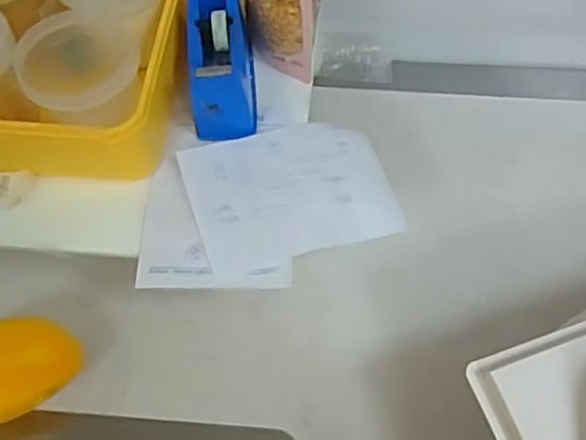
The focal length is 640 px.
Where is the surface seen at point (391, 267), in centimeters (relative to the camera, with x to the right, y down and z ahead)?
(11.2, 5.1, 71.7)

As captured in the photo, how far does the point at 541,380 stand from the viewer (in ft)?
1.621

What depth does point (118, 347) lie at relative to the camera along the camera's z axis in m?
0.675

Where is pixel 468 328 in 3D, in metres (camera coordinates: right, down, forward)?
(0.194, 0.117, 0.701)

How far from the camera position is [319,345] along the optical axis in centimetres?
67.4

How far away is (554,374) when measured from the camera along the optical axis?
19.46 inches

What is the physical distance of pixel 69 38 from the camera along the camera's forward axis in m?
0.559

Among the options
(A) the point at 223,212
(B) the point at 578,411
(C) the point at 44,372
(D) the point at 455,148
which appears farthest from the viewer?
(D) the point at 455,148

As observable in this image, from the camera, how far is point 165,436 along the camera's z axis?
63.8cm

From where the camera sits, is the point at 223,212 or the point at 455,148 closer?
the point at 223,212

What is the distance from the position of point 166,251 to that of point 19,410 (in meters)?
0.219

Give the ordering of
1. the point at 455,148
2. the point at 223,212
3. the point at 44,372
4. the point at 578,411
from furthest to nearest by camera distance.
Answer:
the point at 455,148, the point at 44,372, the point at 223,212, the point at 578,411

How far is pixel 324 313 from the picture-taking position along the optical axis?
68.8 cm

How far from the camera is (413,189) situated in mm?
735

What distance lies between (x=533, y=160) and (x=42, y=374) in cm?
57.0

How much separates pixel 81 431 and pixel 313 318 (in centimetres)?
24.4

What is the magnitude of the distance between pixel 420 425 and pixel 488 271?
0.185 metres

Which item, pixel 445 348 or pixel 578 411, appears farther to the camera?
pixel 445 348

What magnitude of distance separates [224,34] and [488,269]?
38.6cm

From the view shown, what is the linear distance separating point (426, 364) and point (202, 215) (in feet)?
0.964

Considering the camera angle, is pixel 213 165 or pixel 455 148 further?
pixel 455 148

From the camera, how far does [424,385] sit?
67.7 centimetres

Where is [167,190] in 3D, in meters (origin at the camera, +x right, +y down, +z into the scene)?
(-0.110, -0.028, 0.584)
